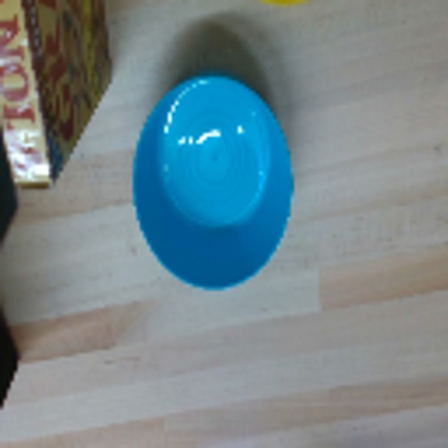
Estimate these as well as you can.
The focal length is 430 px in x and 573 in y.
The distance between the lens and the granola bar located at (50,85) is 23 centimetres.
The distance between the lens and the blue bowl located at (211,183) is 35 centimetres.
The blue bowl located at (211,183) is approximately 12 centimetres in width.
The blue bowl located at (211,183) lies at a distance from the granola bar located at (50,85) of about 15 centimetres.
